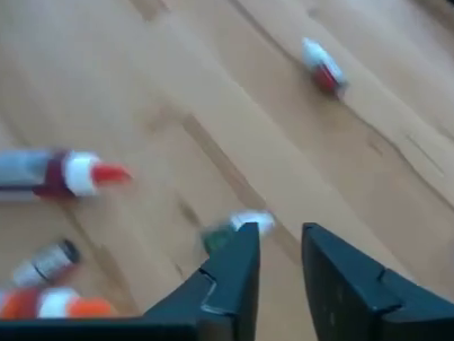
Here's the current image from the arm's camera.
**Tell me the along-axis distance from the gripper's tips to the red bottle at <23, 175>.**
13.8 cm.

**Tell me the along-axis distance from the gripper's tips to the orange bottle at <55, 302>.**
8.8 cm.

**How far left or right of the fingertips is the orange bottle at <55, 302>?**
13.2 cm to the left.

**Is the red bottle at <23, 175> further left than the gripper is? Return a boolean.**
True

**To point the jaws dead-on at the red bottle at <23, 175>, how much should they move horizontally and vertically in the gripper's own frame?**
16.7 cm to the left; 2.8 cm down.

